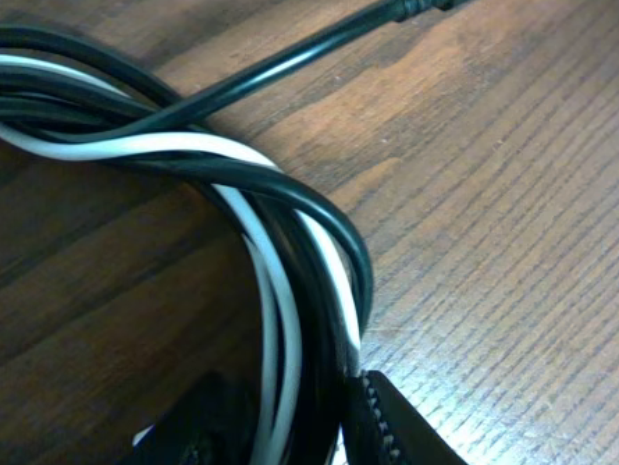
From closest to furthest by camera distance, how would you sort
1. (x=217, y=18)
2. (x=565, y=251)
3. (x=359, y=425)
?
(x=359, y=425)
(x=217, y=18)
(x=565, y=251)

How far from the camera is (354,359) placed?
0.095 meters

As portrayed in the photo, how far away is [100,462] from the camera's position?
94 mm

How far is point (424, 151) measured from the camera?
11.5cm

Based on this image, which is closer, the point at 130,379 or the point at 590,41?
the point at 130,379

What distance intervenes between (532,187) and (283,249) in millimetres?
72

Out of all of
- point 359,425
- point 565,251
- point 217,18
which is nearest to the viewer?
point 359,425

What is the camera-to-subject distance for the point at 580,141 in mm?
127

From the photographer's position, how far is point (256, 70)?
0.326ft

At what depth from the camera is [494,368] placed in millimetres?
118

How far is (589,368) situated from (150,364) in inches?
4.53

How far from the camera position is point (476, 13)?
12.0cm

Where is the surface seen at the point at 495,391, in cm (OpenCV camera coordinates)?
(4.8, 4.1, 11.8)

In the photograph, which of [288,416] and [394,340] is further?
[394,340]

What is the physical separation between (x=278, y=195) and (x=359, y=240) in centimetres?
2.1

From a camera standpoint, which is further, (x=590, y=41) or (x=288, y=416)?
(x=590, y=41)

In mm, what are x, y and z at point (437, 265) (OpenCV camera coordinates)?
(32, 8, 115)

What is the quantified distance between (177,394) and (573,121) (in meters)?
0.125

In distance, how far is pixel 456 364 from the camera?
116 millimetres

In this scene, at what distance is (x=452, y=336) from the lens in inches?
4.54

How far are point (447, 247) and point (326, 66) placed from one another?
0.054m

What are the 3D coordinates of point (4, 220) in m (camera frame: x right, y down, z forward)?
(-0.064, -0.002, 0.092)

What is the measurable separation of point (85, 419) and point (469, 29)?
0.432ft
